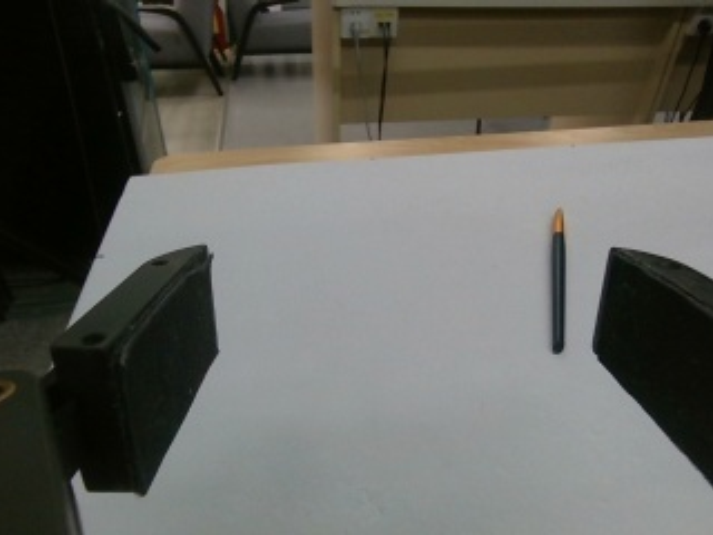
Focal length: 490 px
distance camera the spot at x=259, y=72
Measure in m. Use a full sentence.
The spot at x=259, y=72 is at a depth of 3.74 m.
Of the spot at x=687, y=201 and the spot at x=344, y=373, which has the smaller depth? Use a full sentence.
Comparing how far the spot at x=687, y=201 and the spot at x=344, y=373 are from the camera, the nearer is the spot at x=344, y=373.
What's the z-distance of the spot at x=538, y=34 from the camera? Measure in m. Use a full sentence.
From where the picture was taken, the spot at x=538, y=34 is about 1.57 m away.
How far does the camera sit from the spot at x=16, y=351? Measure in m. Use a full sentence.
The camera sees the spot at x=16, y=351 at a depth of 1.20 m.
dist the spot at x=538, y=34 to the spot at x=344, y=373? Measure in m. Use a full sentence.
The actual distance between the spot at x=538, y=34 and the spot at x=344, y=373 is close to 1.68 m.
